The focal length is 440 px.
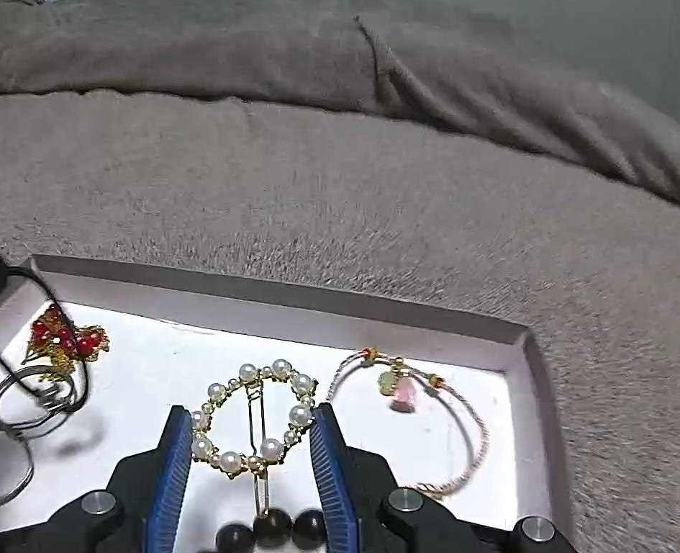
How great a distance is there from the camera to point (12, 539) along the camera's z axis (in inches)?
2.16

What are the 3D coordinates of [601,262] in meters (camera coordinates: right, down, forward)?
(0.236, -0.017, 0.347)

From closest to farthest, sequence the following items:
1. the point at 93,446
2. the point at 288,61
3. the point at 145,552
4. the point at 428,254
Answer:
the point at 145,552, the point at 93,446, the point at 428,254, the point at 288,61

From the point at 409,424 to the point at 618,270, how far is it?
273mm

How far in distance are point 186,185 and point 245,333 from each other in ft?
0.64

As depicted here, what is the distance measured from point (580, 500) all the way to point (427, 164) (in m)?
0.35

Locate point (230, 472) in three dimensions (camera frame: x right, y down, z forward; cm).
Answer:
(-3.1, 5.8, 11.9)

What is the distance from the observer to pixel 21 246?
0.28m

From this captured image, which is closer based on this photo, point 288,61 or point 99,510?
point 99,510

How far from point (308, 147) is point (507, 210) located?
0.687 ft

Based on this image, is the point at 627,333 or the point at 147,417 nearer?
the point at 147,417

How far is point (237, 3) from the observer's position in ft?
2.74

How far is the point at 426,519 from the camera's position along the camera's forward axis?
0.239 feet

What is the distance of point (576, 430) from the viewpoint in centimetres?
20.6

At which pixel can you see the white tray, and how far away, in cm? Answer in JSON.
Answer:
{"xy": [288, 300], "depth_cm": 22.1}

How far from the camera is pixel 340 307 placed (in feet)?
0.72

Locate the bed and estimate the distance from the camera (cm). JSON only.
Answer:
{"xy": [252, 186], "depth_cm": 37.4}

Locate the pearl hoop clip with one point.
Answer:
[252,420]

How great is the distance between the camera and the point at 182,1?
2.847 feet

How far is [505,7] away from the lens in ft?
5.62
